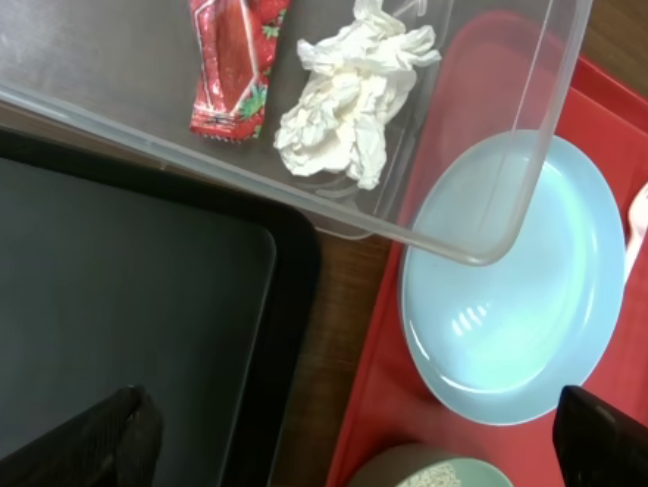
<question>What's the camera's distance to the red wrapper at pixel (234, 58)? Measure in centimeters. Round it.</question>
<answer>21 centimeters.</answer>
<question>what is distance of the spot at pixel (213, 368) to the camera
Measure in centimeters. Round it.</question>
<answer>24 centimeters.</answer>
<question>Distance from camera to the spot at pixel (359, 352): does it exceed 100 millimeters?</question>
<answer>Yes.</answer>
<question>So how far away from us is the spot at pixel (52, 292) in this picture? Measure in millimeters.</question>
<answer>213 millimeters.</answer>
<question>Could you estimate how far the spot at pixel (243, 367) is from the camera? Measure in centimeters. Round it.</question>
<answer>25 centimeters.</answer>
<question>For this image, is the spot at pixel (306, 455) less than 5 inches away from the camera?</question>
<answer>No.</answer>
